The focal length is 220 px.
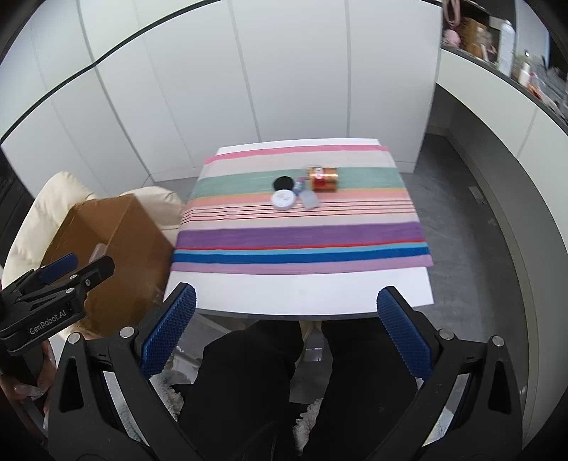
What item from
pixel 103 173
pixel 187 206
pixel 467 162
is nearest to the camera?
pixel 187 206

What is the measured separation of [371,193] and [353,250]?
0.562 ft

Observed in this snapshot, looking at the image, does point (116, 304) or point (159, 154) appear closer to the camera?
point (116, 304)

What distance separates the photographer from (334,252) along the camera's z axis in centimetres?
42.2

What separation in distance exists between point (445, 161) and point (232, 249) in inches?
60.53

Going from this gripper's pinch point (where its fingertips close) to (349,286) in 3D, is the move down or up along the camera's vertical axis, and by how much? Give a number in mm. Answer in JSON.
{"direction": "down", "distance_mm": 78}

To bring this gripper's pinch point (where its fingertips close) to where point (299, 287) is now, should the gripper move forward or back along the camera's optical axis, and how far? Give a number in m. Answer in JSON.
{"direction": "forward", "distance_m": 0.260}

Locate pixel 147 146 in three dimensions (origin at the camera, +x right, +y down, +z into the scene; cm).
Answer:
(-90.4, -51.1, 117.0)

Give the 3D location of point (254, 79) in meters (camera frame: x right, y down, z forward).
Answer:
(-0.139, -0.660, 0.838)

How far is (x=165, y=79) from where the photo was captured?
2.656 ft

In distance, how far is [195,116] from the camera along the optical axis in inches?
39.52

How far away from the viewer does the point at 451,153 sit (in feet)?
4.120

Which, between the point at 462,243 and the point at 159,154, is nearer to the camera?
the point at 462,243

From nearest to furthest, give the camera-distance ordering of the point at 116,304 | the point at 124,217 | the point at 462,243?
1. the point at 116,304
2. the point at 124,217
3. the point at 462,243

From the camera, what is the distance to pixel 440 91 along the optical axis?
1117mm

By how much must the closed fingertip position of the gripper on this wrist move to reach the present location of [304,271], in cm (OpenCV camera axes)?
(3.7, 5.3, 27.7)

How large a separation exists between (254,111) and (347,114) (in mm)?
460

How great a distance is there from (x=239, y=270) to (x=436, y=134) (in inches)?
74.70

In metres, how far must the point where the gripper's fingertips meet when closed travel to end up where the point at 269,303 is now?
0.272

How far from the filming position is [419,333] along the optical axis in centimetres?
6.6

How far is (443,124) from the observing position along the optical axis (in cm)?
133.2

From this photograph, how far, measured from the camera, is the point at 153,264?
15.76 inches

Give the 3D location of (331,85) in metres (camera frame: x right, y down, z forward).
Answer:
(0.210, -0.628, 0.830)

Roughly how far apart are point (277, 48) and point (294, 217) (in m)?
0.766

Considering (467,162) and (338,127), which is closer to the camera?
(338,127)

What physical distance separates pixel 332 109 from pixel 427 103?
505 mm

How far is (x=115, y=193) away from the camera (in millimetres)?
1057
